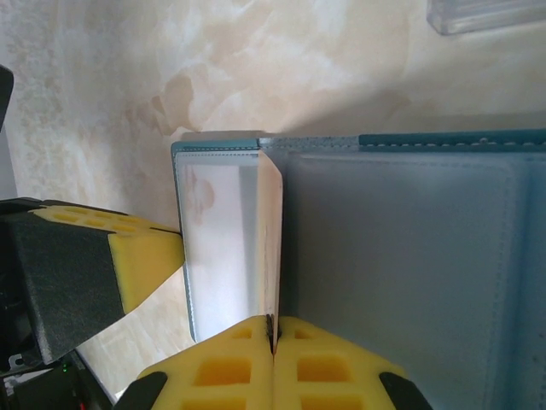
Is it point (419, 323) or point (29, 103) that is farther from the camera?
point (29, 103)

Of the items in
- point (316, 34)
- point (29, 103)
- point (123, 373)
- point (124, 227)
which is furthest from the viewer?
point (29, 103)

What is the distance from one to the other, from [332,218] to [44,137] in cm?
36.9

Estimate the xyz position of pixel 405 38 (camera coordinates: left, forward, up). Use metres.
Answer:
(-0.033, 0.082, 0.042)

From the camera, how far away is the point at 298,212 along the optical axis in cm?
11.1

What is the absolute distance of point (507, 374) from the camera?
7.5 centimetres

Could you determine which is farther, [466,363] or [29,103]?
[29,103]

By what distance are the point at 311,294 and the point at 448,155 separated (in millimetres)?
61

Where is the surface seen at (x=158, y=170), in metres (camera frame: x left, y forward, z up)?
(0.063, 0.185, 0.021)

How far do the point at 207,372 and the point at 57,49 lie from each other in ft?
1.014

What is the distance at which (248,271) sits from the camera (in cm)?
13.1

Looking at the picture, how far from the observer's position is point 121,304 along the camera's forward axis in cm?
13.9

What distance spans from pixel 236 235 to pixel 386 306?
0.205 ft

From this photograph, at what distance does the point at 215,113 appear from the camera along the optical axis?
0.140 metres

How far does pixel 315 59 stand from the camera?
10.2cm

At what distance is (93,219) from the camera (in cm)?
15.0

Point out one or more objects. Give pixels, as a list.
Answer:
- clear pocket [222,239]
- small clear box [486,13]

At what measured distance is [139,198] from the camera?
0.686 feet
